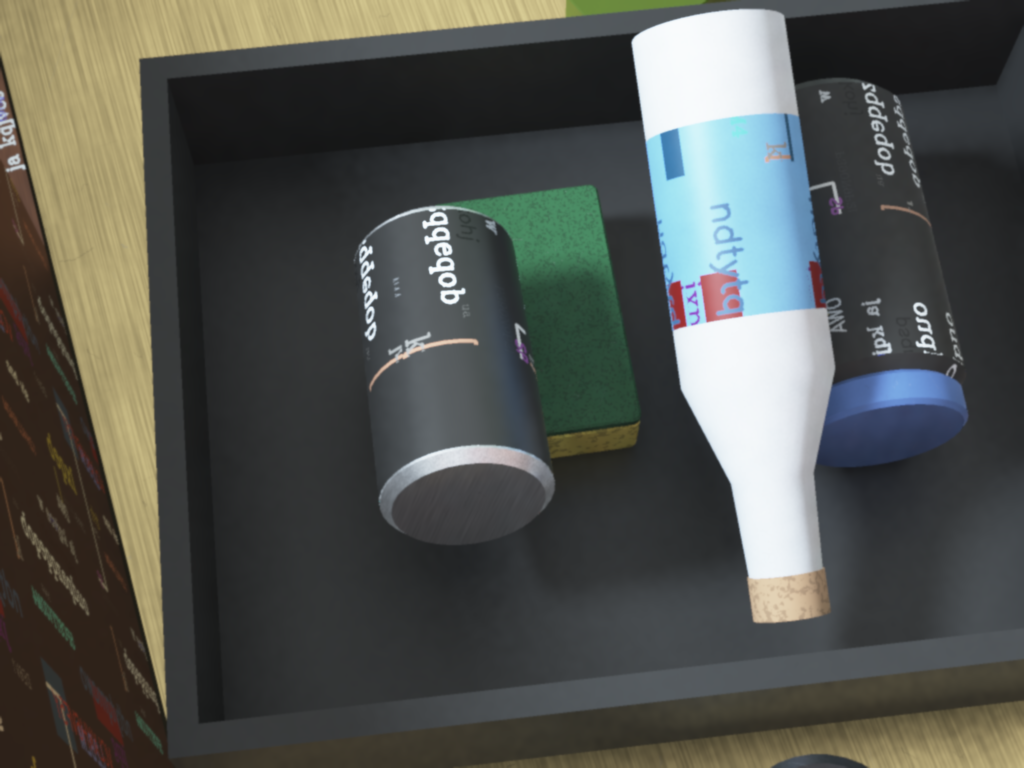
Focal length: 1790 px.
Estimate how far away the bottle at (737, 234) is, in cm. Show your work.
True size ≈ 23.1 cm
Edge pixels: (706, 14), (792, 620)
Size in the image = √((792 - 706)² + (620 - 14)²) = 612 px
Depth = focal length · true size / size in the image = 1790 · 23.1 / 612 = 67.6 cm
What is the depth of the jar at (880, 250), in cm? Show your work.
True size ≈ 15.9 cm
Edge pixels: (871, 84), (893, 460)
Size in the image = √((893 - 871)² + (460 - 84)²) = 377 px
Depth = focal length · true size / size in the image = 1790 · 15.9 / 377 = 75.5 cm
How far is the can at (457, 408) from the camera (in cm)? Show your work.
True size ≈ 13.3 cm
Edge pixels: (435, 206), (472, 543)
Size in the image = √((472 - 435)² + (543 - 206)²) = 339 px
Depth = focal length · true size / size in the image = 1790 · 13.3 / 339 = 70.2 cm
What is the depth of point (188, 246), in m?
0.769
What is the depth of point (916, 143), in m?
0.829
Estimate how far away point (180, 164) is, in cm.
77.2
